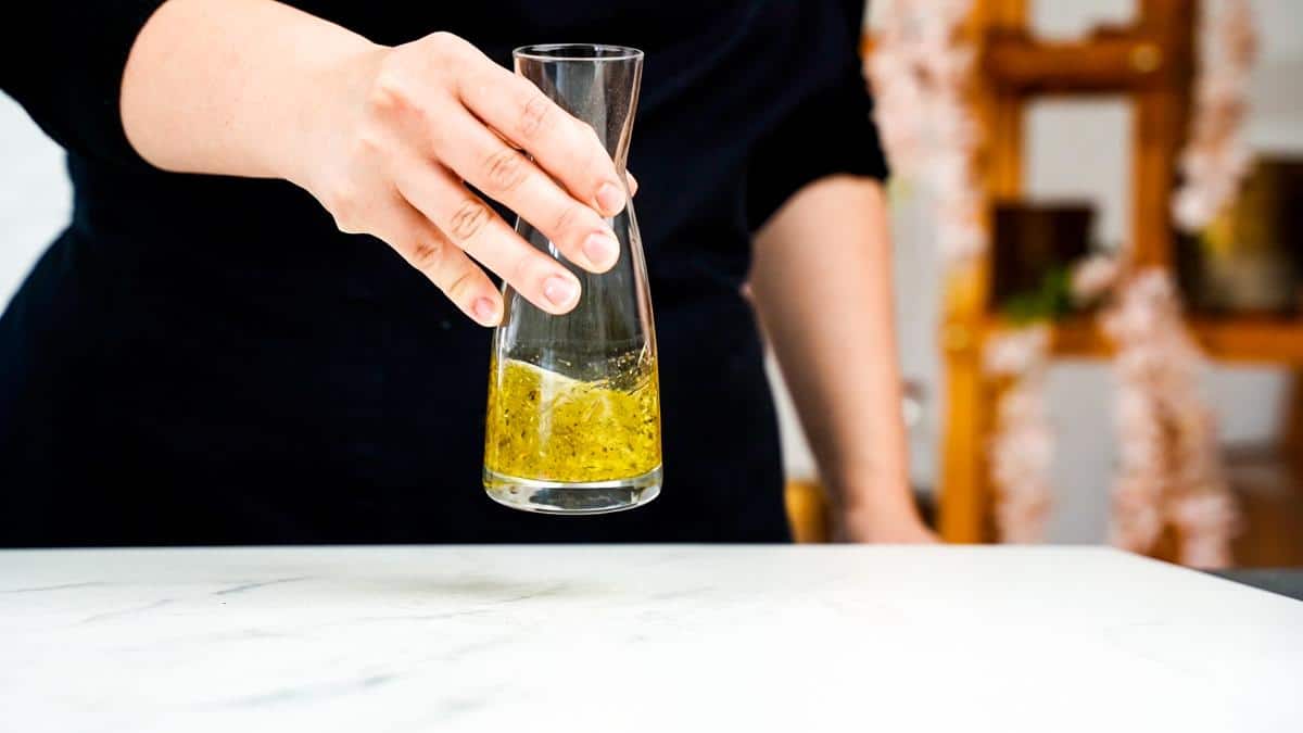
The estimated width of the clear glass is 5.9 cm.
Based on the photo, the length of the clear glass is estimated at 17.5 cm.
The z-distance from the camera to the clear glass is 83.0 cm.
